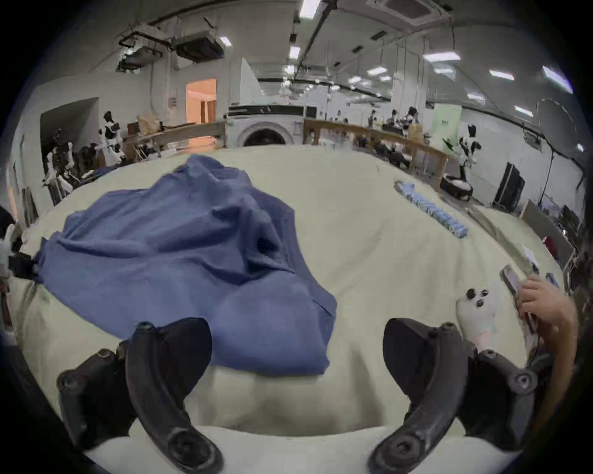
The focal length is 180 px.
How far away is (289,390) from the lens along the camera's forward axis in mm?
91

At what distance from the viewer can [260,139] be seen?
47.84 inches

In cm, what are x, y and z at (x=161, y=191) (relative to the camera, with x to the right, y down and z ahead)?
(-26.7, -9.0, 27.3)

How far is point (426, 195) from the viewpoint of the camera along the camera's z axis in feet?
1.458

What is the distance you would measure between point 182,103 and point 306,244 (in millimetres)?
7062

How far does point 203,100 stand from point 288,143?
5921 millimetres

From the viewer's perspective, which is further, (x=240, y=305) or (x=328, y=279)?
(x=328, y=279)

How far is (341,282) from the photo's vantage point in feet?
0.572

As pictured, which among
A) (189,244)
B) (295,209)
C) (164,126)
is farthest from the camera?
(164,126)

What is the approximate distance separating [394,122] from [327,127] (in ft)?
14.058

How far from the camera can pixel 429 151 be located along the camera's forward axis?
1.272 meters

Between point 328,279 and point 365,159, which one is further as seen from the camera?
point 365,159

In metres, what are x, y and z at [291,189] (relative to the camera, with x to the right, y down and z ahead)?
(-0.010, -0.100, 0.358)

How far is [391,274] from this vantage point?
185 mm

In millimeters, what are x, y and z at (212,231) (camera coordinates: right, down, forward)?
(-91, -6, 177)

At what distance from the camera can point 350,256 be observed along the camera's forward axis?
0.679ft

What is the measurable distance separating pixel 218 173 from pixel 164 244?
19.3 centimetres

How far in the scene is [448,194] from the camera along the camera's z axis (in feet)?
8.017

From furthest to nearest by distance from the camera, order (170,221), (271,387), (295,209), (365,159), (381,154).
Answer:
(381,154), (365,159), (295,209), (170,221), (271,387)

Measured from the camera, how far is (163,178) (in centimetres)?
29.4

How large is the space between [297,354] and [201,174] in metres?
0.328

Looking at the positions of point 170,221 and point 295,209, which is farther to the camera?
point 295,209

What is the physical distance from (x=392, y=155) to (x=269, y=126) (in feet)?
10.995
